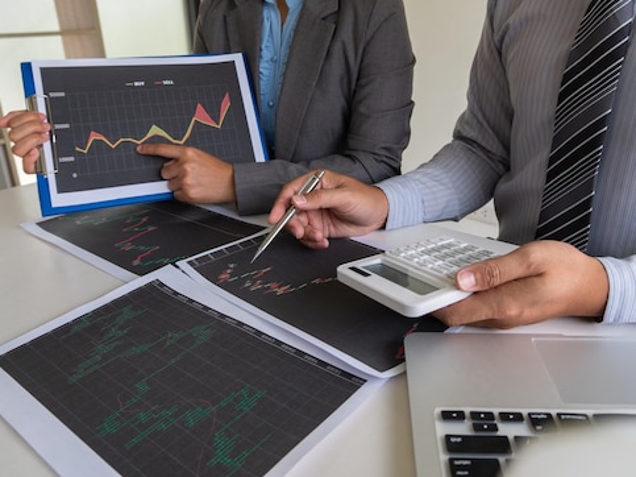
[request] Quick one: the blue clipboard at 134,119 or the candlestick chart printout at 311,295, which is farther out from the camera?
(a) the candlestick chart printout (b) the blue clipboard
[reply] b
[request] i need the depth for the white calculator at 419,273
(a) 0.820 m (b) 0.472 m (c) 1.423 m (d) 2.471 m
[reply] b
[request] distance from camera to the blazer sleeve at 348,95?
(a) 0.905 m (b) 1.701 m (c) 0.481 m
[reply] a
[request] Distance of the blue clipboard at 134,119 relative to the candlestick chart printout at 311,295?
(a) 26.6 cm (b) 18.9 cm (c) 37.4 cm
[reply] c
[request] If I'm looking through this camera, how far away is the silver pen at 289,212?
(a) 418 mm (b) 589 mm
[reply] b
